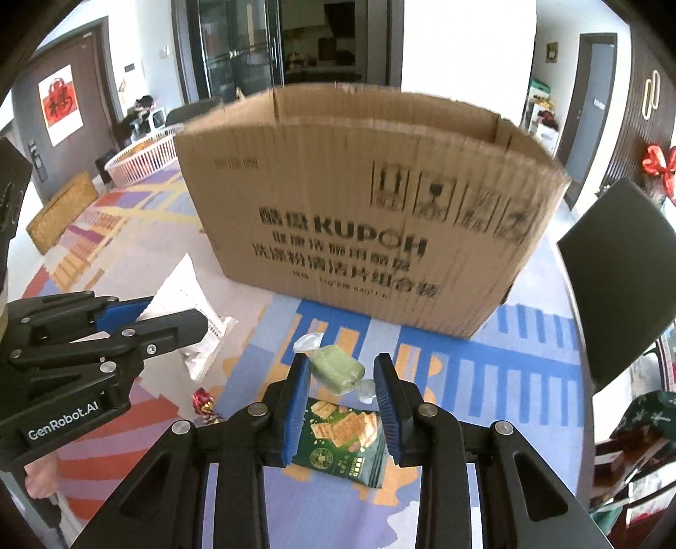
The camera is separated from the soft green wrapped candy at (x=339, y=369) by 11 cm.
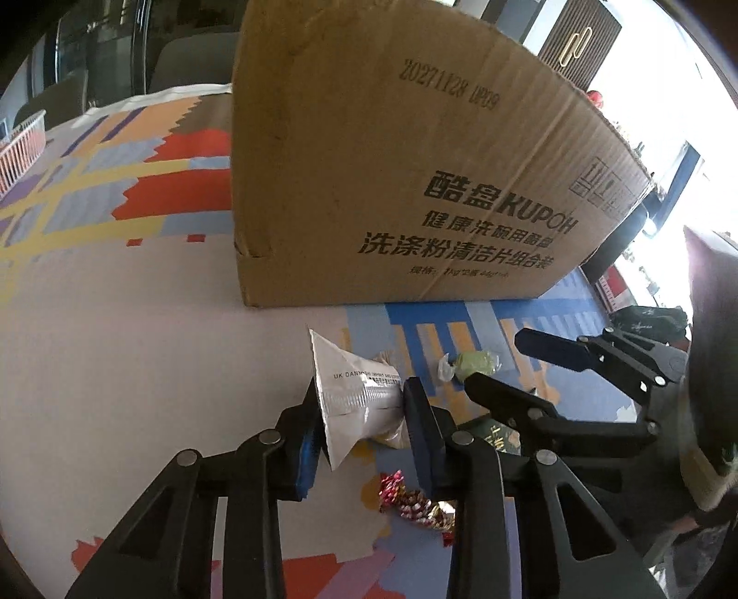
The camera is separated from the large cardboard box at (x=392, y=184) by 9 cm.
